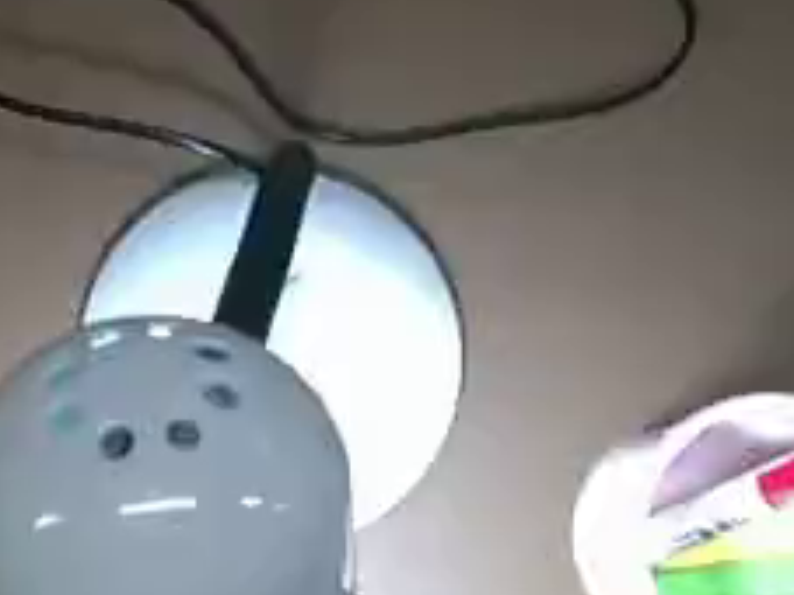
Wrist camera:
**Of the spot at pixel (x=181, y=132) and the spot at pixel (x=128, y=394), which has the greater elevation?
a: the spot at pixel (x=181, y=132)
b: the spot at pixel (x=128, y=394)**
b: the spot at pixel (x=128, y=394)

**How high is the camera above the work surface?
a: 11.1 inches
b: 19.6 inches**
b: 19.6 inches

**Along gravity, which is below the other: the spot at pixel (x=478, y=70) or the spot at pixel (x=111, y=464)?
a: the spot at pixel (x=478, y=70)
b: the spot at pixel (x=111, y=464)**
a: the spot at pixel (x=478, y=70)

